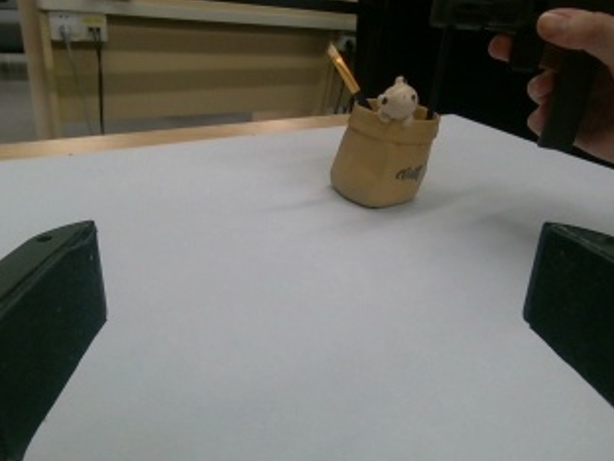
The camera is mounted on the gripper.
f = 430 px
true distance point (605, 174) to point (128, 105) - 146.4 centimetres
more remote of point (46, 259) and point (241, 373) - Point (241, 373)
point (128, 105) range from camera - 152.5 centimetres
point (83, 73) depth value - 138.0 centimetres
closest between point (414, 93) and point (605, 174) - Point (414, 93)
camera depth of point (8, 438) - 6.0 centimetres
